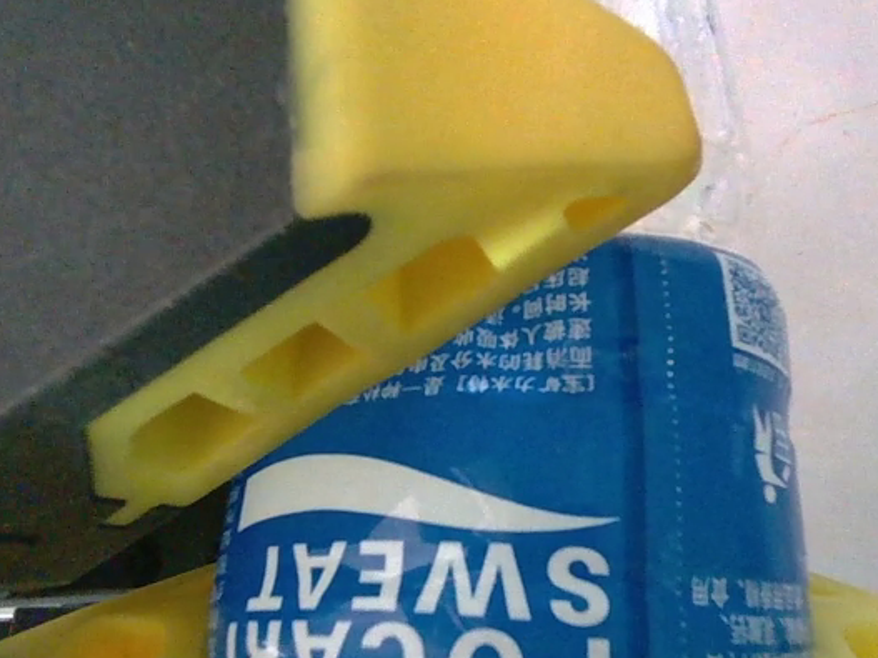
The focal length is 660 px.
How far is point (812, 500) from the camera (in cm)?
19.2
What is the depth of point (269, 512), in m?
0.06
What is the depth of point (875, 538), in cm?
17.6
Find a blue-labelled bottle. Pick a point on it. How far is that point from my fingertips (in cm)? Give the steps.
Where the fingertips would meet: pixel (502, 594), depth ~ 9.4 cm
Blue-labelled bottle: pixel (532, 550), depth ~ 5.7 cm
Forward = object depth - fingertip depth = 5.7 - 9.4 = -3.7 cm
Right of the fingertips ~ 0.2 cm
Down from the fingertips ~ -1.7 cm
Distance = sqrt(forward**2 + right**2 + down**2) = sqrt((-3.7)**2 + 0.2**2 + (-1.7)**2) = 4.1 cm
